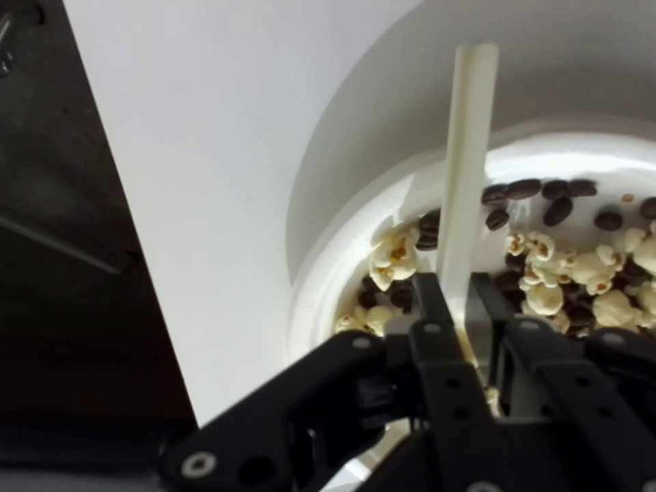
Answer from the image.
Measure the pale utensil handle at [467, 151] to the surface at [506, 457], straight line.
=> About 0.096 m apart.
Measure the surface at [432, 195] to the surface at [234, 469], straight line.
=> About 0.134 m apart.
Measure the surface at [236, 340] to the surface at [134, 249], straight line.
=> About 1.070 m apart.
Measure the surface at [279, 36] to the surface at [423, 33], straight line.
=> About 0.054 m apart.
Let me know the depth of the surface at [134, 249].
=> 1.247 m from the camera.
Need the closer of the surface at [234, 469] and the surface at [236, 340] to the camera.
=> Going with the surface at [234, 469].
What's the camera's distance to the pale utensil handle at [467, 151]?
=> Estimated at 0.147 m.
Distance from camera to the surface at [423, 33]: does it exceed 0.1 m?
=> Yes
